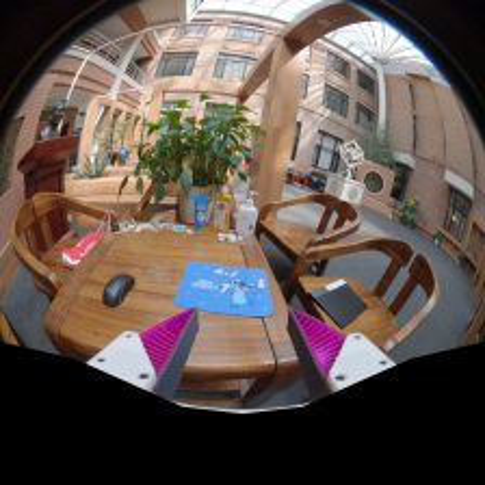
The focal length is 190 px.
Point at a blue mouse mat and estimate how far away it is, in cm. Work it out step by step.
Position in the image: (226, 286)
Edge pixels: (180, 284), (271, 295)
Size in the image = sqrt((271 - 180)^2 + (295 - 284)^2) = 92 px
Actual size ≈ 25.7 cm
Distance = focal length * actual size / size in the image = 190 * 25.7 / 92 = 53.1 cm
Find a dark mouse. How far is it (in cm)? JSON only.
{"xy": [118, 289], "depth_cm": 38.9}
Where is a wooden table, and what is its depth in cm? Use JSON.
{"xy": [130, 315], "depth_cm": 36.6}
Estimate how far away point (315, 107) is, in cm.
593.0
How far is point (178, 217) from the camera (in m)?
1.404
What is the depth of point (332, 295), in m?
0.790
